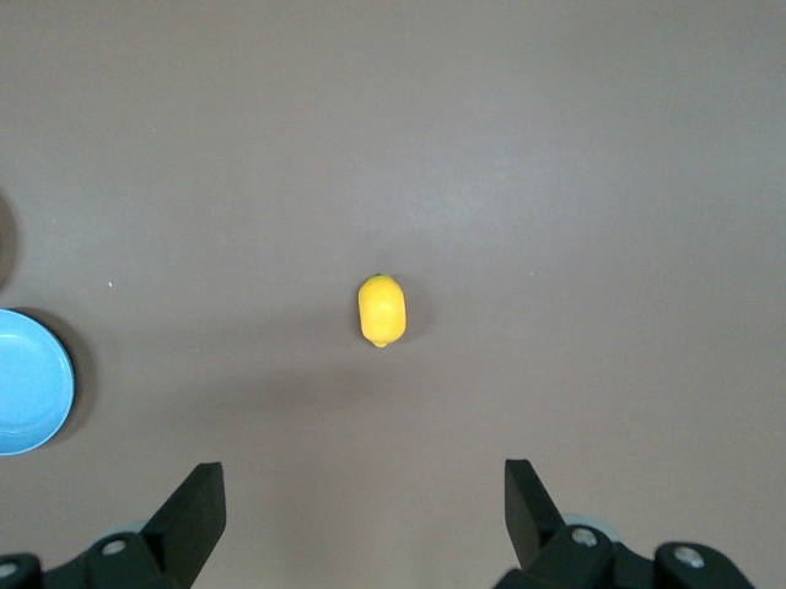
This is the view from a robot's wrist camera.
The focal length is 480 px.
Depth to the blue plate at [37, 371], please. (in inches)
Somewhere near 25.0 in.
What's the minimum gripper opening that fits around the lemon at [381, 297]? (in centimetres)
About 5.4 cm, judging by the image.
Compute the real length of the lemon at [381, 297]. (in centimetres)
close to 8.9 cm
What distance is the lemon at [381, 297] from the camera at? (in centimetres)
I'd say 57.5 cm.
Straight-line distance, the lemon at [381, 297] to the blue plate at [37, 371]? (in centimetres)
Looks like 47.9 cm.
